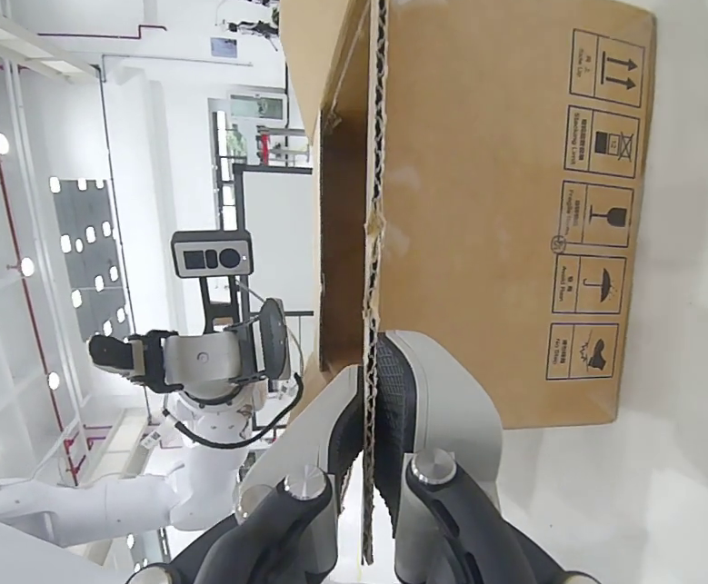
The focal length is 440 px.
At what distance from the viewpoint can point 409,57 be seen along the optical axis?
0.820ft

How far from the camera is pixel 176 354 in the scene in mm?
337

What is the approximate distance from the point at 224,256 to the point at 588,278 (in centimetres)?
28.6

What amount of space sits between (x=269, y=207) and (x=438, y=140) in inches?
35.30

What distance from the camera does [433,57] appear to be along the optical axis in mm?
252

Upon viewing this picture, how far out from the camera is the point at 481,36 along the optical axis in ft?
0.832

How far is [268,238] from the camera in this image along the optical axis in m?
1.128

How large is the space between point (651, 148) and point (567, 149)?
0.052m

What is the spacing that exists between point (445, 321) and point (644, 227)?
0.139 metres

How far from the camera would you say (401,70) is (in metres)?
0.250

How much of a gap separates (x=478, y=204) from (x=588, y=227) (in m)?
0.075

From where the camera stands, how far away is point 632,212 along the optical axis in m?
0.278

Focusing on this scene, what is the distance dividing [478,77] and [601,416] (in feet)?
0.751

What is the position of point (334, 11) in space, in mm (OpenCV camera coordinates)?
(-14, -187, 312)

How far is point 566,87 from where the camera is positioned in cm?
26.4

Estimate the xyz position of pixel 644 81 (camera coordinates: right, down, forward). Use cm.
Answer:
(17.6, -12.7, 26.9)

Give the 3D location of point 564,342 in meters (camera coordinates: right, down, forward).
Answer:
(0.136, 0.036, 0.282)

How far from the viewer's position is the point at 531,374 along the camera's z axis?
28.2 cm
